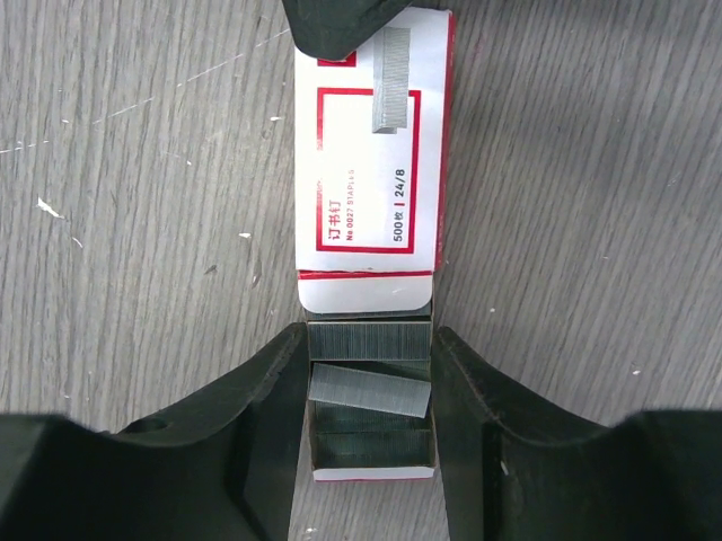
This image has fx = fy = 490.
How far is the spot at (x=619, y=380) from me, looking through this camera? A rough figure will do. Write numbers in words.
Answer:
six inches
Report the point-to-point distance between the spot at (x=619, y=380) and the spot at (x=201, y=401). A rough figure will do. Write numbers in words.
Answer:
five inches
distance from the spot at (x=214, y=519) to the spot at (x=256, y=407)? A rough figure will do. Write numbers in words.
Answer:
one inch
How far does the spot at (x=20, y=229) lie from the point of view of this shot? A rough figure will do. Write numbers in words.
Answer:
six inches
